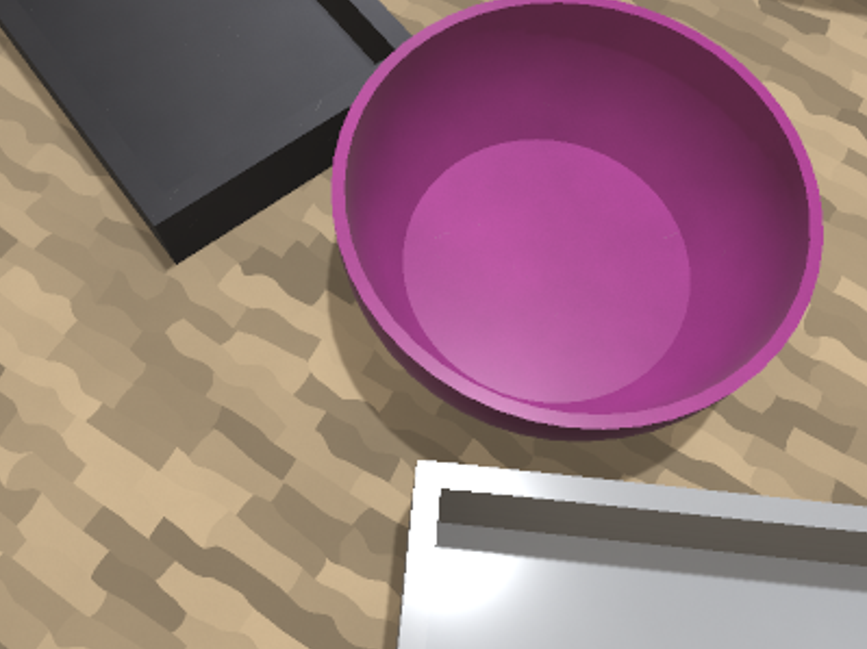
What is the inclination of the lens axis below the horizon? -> 69 degrees
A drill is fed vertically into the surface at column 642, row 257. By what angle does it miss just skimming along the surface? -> 90 degrees
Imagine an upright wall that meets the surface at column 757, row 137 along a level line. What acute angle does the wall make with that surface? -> 4 degrees
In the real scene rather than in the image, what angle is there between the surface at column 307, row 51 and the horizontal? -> 0 degrees
